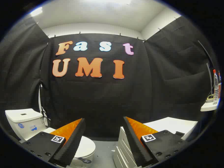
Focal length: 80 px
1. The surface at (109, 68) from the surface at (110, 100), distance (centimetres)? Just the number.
62
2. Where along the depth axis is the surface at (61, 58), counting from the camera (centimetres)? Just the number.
122
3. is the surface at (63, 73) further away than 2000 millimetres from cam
no
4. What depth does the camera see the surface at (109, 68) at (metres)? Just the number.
1.32
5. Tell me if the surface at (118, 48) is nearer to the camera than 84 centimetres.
no
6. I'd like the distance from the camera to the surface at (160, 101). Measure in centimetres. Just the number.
116
